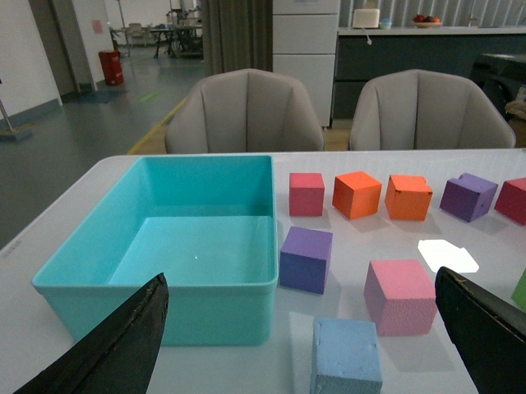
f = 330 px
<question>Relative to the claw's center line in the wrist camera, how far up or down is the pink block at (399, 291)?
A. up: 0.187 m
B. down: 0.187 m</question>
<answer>B. down: 0.187 m</answer>
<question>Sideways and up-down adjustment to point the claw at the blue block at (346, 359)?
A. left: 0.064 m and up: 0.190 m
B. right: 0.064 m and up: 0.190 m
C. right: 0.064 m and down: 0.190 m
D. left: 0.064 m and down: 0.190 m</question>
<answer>C. right: 0.064 m and down: 0.190 m</answer>
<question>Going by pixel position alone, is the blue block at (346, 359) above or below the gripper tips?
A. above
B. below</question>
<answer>B. below</answer>
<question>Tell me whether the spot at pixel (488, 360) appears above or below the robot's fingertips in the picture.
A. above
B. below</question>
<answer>B. below</answer>
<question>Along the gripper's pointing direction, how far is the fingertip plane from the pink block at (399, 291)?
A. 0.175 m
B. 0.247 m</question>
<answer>A. 0.175 m</answer>
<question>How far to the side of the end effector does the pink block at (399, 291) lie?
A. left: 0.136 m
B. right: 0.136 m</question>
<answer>B. right: 0.136 m</answer>
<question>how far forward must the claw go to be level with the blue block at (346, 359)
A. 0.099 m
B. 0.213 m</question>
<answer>A. 0.099 m</answer>
